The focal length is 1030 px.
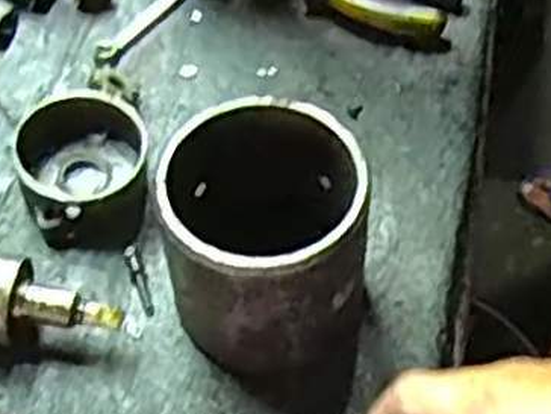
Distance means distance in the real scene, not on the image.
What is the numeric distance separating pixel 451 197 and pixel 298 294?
6.84 inches

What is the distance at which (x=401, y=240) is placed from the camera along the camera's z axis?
638mm

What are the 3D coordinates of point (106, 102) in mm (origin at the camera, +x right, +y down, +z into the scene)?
(-107, -66, 649)

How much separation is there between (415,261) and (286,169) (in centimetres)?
10.0

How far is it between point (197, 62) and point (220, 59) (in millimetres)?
16

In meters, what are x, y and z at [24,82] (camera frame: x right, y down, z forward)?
(-0.175, -0.086, 0.715)

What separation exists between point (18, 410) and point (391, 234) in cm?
24.7

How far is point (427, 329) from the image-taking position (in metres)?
0.595

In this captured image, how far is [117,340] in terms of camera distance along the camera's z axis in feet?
1.952

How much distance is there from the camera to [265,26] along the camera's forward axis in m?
0.749

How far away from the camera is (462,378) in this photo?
0.439 m

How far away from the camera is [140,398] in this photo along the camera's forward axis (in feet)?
1.897

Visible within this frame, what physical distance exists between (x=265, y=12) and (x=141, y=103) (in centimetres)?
13.6

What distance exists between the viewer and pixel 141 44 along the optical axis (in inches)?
29.12

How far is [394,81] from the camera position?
72.0cm

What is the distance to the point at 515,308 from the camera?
1.608 m

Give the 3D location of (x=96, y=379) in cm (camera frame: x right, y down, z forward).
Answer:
(-10.3, 9.9, 58.5)
